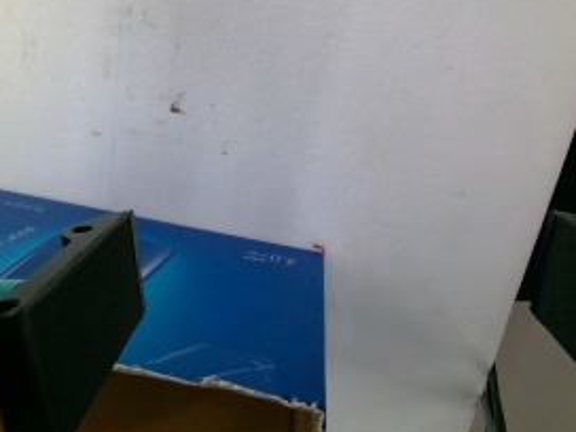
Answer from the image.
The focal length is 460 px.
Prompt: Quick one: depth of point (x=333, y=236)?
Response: 32.4 cm

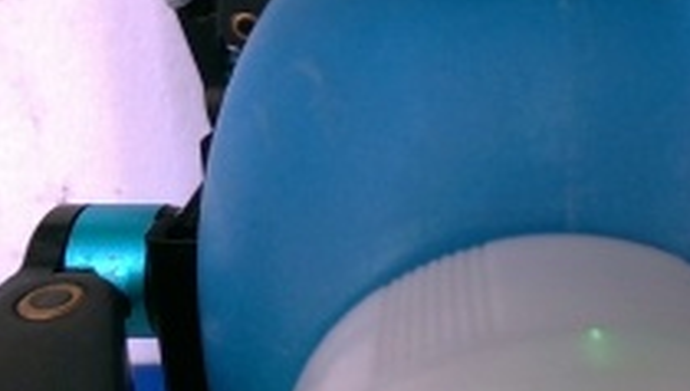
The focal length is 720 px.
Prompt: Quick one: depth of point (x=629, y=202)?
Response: 7.5 cm

